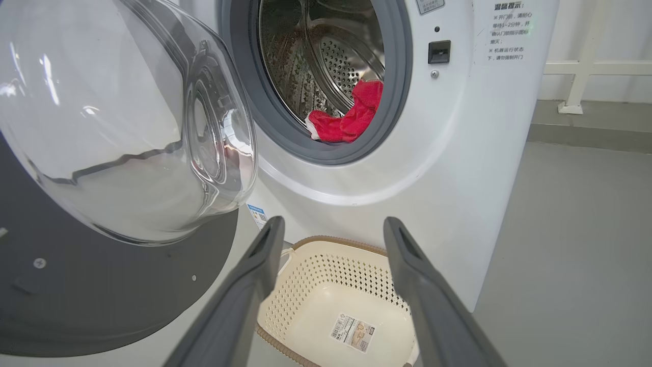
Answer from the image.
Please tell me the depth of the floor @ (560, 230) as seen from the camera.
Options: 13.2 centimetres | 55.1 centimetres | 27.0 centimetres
55.1 centimetres

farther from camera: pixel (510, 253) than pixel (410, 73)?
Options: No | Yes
Yes

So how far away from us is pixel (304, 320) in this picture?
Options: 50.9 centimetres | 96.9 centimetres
50.9 centimetres

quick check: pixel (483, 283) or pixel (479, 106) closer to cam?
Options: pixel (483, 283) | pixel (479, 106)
pixel (479, 106)

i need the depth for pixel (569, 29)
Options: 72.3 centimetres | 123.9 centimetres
72.3 centimetres

